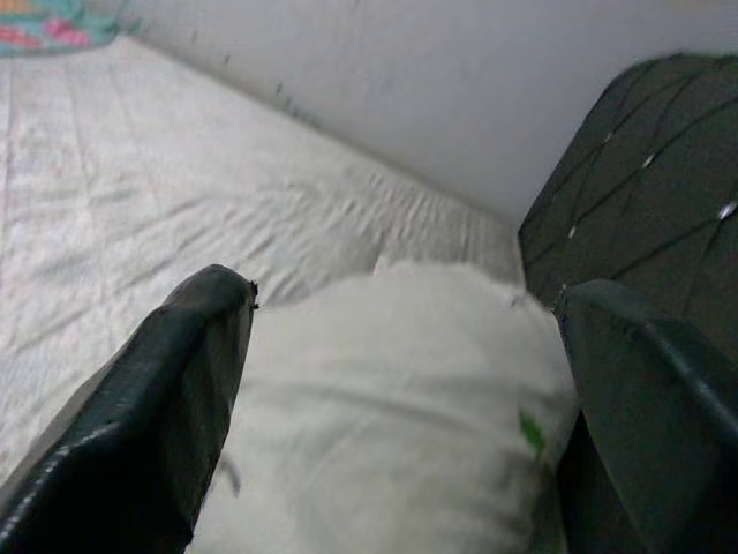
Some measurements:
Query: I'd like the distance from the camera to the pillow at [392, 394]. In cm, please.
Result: 35.1 cm
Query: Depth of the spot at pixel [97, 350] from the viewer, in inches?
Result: 18.3 in
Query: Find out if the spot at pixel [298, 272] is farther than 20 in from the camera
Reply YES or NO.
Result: YES
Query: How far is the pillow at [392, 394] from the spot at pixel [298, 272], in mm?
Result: 400 mm
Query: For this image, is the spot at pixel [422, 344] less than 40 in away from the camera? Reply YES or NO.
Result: YES
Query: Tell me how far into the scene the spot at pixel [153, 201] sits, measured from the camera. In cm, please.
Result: 72.3 cm
